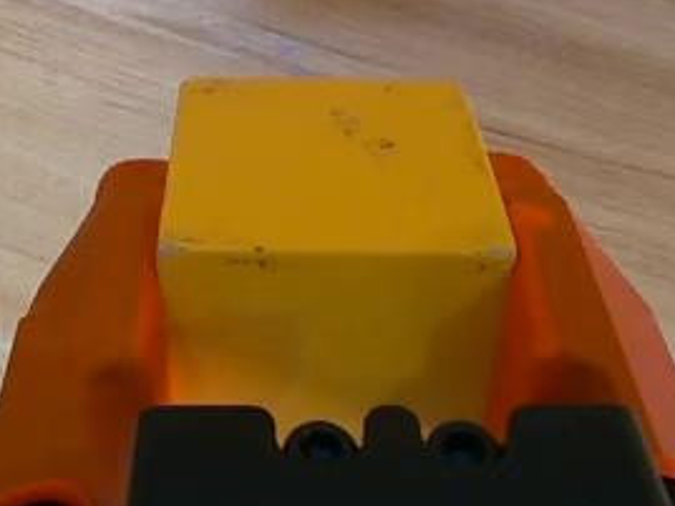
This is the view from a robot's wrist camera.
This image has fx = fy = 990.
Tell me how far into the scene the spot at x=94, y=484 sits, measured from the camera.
9.3 cm.
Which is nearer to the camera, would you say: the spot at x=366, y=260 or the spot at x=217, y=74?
The spot at x=366, y=260.
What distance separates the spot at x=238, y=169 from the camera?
12.5 cm.
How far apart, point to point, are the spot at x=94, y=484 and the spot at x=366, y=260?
4.1 cm.
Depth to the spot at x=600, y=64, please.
21.0 cm.
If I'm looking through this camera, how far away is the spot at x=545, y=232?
12.3 cm.
